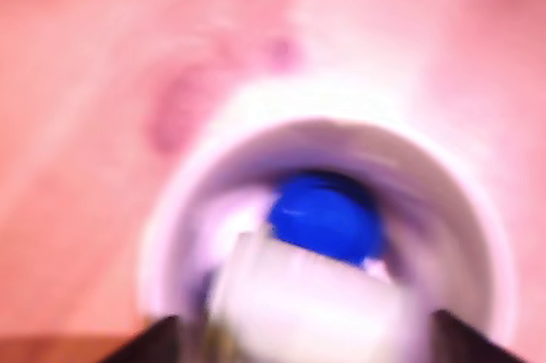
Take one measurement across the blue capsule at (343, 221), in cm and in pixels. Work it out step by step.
Physical size ≈ 3.6 cm
Edge pixels: (278, 198), (383, 235)
Size in the image = √((383 - 278)² + (235 - 198)²) = 111 px
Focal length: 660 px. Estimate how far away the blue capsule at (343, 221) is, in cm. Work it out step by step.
Distance = focal length · physical size / size in the image = 660 · 3.6 / 111 = 21.4 cm
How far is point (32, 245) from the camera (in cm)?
22.2
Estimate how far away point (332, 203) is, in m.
0.207
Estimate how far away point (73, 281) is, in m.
0.221
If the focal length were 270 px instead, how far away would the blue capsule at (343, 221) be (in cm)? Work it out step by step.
Distance = focal length · physical size / size in the image = 270 · 3.6 / 111 = 8.8 cm
